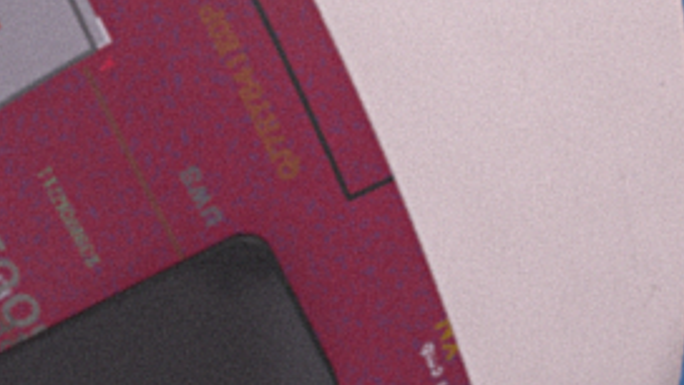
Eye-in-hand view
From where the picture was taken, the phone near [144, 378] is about 18.2 centimeters away.
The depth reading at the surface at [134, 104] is 17.3 centimeters.
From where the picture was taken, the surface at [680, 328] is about 23.1 centimeters away.
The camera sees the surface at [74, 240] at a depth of 17.7 centimeters.
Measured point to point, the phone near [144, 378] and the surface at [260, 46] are 12.2 centimeters apart.
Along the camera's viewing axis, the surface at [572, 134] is 20.2 centimeters out.
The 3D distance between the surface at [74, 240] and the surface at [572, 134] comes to 18.5 centimeters.
